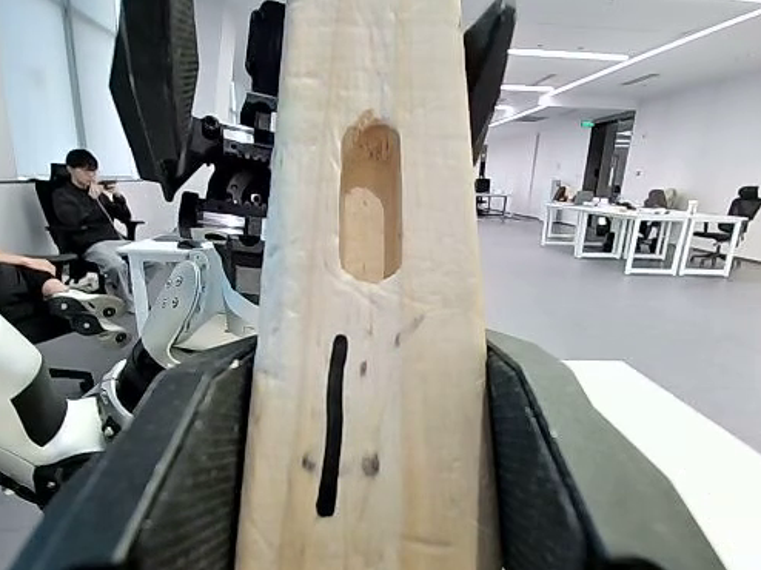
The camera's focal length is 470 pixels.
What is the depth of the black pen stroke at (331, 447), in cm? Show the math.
Physical size ≈ 2.9 cm
Opposite edges: (325, 517), (341, 334)
Apparent size = √((341 − 325)² + (517 − 334)²) = 184 px
Distance from the camera = focal length × physical size / apparent size = 470 × 2.9 / 184 = 7.4 cm
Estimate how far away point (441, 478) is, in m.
0.074
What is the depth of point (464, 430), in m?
0.076
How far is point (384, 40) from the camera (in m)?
0.096
